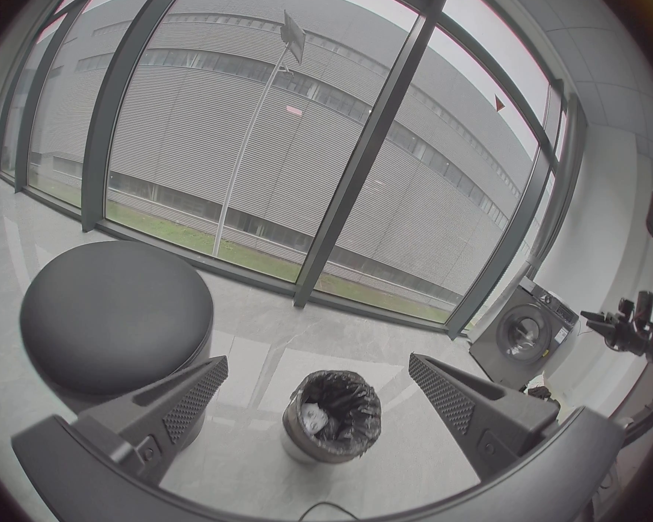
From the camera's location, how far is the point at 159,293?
0.726 ft

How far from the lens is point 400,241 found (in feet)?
3.81

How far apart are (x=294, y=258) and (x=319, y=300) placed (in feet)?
1.01

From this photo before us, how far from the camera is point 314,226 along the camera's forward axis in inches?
41.30

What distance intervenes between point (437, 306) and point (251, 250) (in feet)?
5.04

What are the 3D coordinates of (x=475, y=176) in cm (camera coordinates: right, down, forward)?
(100.5, -56.7, 103.5)

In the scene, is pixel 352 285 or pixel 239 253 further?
pixel 352 285

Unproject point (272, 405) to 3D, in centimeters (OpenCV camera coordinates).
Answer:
(-17.5, 48.9, 53.3)

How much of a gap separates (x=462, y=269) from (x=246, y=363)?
1.61 metres

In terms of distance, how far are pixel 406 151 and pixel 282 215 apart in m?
0.77

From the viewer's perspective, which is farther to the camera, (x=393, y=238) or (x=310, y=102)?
(x=393, y=238)

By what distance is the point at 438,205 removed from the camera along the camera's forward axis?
109.1 centimetres

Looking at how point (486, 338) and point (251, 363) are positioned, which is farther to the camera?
point (486, 338)

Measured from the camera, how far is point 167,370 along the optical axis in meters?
0.16

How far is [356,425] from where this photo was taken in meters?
0.39

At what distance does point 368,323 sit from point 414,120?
1.26 m

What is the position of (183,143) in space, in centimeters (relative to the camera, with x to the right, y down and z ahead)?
(-73.0, -61.1, 73.2)

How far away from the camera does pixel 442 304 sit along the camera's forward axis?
58.90 inches

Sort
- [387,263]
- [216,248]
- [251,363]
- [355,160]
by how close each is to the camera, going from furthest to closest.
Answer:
[387,263], [216,248], [355,160], [251,363]

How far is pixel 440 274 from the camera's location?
134.2 cm

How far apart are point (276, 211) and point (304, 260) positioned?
0.33m

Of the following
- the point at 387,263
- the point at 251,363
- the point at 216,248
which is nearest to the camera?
the point at 251,363

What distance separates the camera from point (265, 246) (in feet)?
3.48
